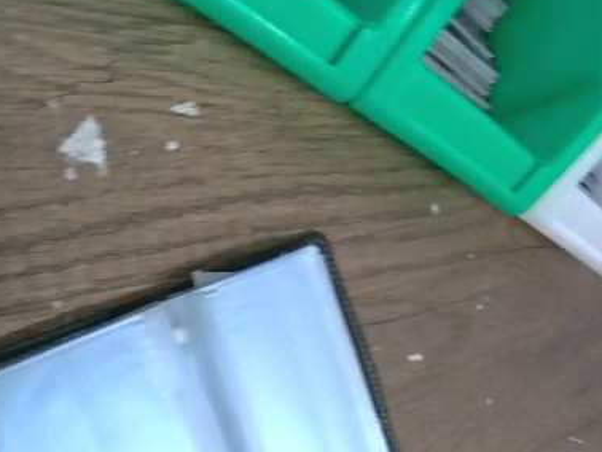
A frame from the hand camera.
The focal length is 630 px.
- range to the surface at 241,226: 9.3 inches
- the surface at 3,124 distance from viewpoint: 7.5 inches
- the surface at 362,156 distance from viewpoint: 11.4 inches
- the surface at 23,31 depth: 7.9 inches
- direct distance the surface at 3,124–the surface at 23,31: 1.2 inches
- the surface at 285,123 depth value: 10.3 inches
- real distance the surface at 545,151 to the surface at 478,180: 1.6 inches
